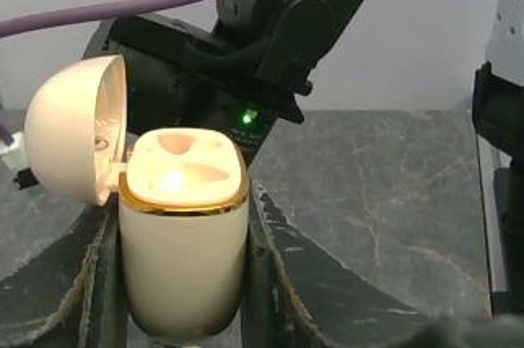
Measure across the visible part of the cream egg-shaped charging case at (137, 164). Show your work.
Real size ≈ 5.2 cm
Edges: (70, 66), (236, 307)
Apparent size = √((236 - 70)² + (307 - 66)²) = 293 px
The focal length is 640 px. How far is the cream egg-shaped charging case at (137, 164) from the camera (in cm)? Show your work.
Distance from the camera = focal length × real size / apparent size = 640 × 5.2 / 293 = 11.4 cm
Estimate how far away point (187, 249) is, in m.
0.101
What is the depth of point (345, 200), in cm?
61.7
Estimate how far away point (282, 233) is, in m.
0.111
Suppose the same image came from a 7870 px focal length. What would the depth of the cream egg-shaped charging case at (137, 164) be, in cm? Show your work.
Distance from the camera = focal length × real size / apparent size = 7870 × 5.2 / 293 = 139.7 cm
